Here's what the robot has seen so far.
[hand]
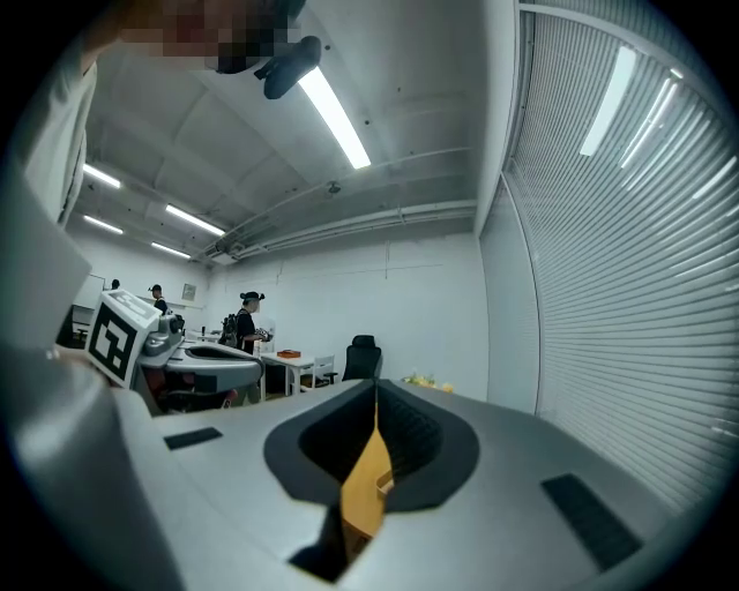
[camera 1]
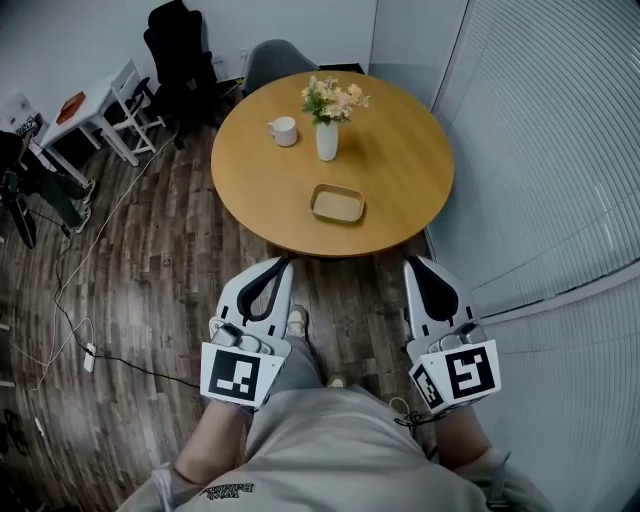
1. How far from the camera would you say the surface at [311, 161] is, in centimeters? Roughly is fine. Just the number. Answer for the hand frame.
243
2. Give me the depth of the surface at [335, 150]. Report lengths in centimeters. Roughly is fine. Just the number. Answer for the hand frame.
227
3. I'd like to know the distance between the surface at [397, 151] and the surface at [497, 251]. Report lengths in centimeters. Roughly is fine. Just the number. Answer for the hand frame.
206
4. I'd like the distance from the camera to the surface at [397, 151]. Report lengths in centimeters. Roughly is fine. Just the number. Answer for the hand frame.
220
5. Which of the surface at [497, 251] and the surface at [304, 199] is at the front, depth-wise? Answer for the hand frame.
surface at [497, 251]
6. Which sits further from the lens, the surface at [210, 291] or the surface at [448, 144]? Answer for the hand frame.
surface at [210, 291]
